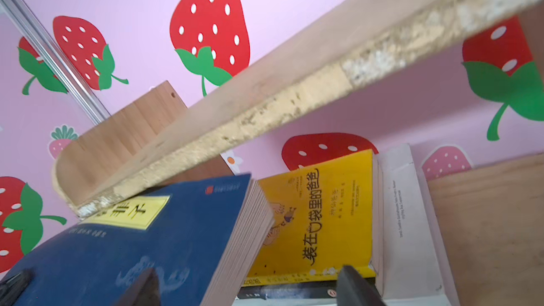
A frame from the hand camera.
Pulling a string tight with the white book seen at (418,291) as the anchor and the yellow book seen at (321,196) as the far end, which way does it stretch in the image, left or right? Left.
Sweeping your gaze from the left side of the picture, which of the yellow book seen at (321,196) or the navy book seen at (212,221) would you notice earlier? The navy book.
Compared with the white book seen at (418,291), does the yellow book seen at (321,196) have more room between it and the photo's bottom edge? Yes.
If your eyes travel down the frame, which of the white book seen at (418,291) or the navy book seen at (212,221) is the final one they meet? The white book.
